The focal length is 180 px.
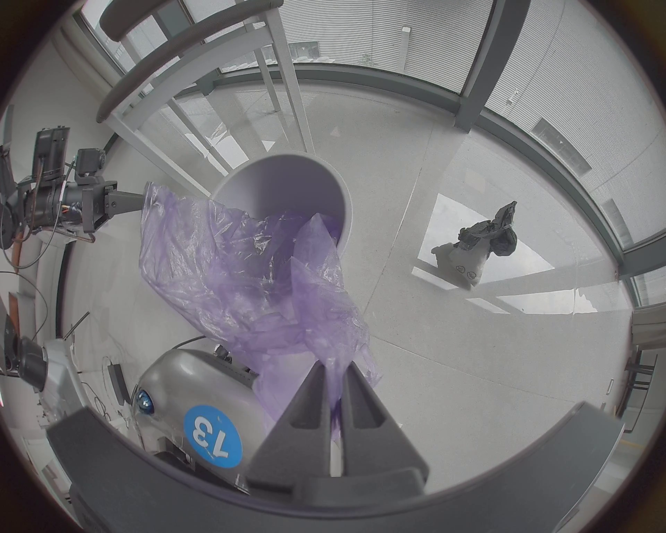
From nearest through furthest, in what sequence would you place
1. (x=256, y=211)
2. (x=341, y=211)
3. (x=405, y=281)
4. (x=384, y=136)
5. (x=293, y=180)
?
(x=341, y=211) → (x=293, y=180) → (x=256, y=211) → (x=405, y=281) → (x=384, y=136)

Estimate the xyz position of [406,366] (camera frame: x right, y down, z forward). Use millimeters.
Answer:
(179, 240, 385)

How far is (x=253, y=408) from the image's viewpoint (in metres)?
0.185

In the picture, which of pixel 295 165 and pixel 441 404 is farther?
pixel 441 404

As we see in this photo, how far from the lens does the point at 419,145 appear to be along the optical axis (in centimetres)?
48.9

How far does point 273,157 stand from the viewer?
24.4 centimetres

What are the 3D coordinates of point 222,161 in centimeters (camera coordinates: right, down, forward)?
(-41.8, -40.3, 56.4)

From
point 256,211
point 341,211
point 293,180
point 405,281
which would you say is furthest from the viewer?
point 405,281

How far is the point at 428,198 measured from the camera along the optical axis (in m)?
0.454

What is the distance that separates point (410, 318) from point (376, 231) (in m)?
0.231

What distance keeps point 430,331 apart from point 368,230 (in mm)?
298

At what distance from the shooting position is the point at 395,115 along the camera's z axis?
0.525m

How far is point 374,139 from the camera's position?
0.510 meters

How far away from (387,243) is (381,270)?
2.80 inches

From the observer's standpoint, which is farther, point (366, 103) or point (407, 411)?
point (366, 103)

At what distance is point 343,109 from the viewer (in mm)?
553

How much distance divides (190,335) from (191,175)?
618 millimetres

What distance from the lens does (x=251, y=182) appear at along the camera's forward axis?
0.276 metres

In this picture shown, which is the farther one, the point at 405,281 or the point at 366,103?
the point at 366,103

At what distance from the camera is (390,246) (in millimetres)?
443

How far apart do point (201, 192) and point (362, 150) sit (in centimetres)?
49.3

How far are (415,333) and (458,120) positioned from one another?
760 millimetres

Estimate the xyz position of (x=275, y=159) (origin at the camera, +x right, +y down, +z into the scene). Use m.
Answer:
(-0.087, -0.166, 0.247)
